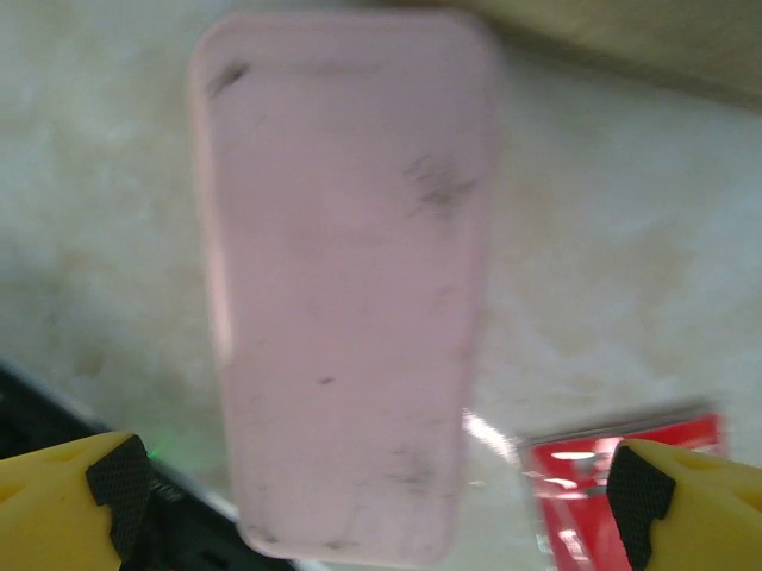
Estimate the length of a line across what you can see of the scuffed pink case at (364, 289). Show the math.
Physical span: about 9.1 cm
Edge pixels: (208, 289), (481, 289)
Span in the image = 481 - 208 = 273 px
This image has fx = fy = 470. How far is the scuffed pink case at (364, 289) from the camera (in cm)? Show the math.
Depth = focal length * physical span / span in the image = 470 * 9.1 / 273 = 15.7 cm
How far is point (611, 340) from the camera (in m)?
0.183
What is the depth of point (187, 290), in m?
0.190
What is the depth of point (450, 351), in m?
0.157
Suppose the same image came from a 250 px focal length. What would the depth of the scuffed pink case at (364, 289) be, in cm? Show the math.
Depth = focal length * physical span / span in the image = 250 * 9.1 / 273 = 8.3 cm
